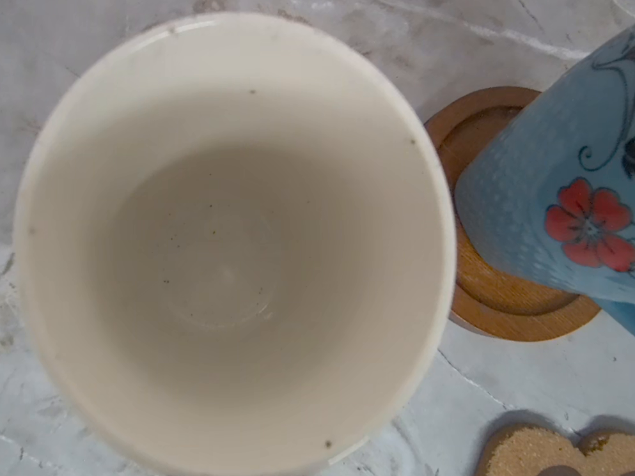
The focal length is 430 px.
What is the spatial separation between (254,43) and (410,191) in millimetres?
38

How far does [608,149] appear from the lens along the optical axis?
0.113m

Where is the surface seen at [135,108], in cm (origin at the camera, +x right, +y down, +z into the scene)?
(-3.6, -2.4, 7.8)

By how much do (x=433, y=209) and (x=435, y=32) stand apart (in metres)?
0.166

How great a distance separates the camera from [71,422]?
0.157 m

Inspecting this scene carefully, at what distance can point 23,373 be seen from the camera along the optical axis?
0.503 ft

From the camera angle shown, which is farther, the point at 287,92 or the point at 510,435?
the point at 510,435

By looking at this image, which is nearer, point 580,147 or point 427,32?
point 580,147

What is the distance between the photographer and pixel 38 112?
16.2 centimetres

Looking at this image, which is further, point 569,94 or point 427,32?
point 427,32

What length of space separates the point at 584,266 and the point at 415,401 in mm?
94

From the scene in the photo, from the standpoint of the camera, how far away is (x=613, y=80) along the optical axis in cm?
11.5

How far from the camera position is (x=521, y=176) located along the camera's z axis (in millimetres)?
144

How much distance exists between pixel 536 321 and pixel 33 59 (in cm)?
24.0

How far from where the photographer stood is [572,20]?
24.0cm

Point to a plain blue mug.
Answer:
(234, 250)

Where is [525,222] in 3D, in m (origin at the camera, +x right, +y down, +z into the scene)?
(0.061, -0.005, 0.146)

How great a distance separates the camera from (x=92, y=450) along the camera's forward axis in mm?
159
